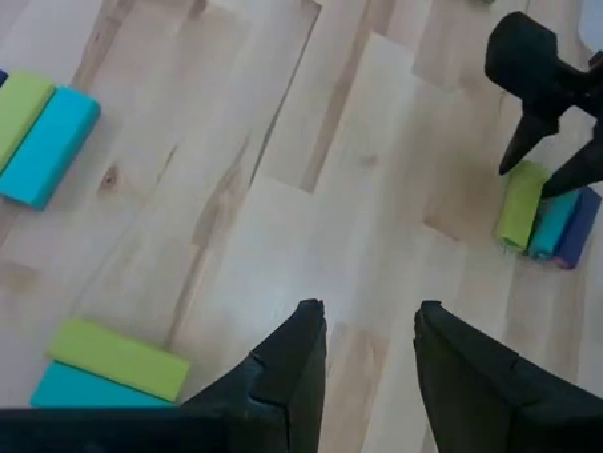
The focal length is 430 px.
What does the cyan block located at column 52, row 144 measure lengthwise? Measure in metres. A rough figure will do. Leave out the unit.
Answer: 0.08
